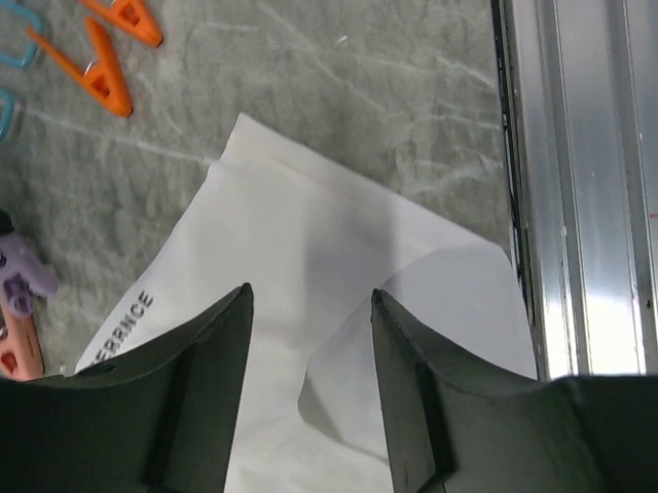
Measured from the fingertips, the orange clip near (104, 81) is 19 centimeters away.
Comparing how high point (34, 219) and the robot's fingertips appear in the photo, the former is higher.
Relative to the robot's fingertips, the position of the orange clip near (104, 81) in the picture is higher.
